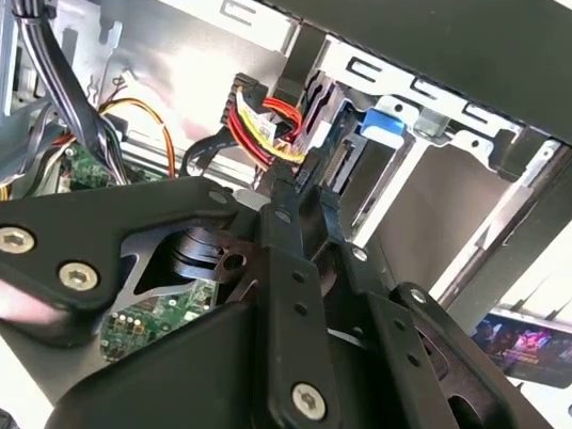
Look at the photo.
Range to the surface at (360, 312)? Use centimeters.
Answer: Approximately 9.9 centimeters.
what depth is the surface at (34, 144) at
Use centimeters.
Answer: Approximately 24.0 centimeters.
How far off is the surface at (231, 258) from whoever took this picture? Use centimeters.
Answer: Approximately 11.1 centimeters.
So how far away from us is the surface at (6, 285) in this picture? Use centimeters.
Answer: Approximately 6.1 centimeters.
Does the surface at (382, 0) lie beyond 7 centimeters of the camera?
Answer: Yes.
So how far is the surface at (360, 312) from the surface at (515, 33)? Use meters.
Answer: Approximately 0.108 meters.
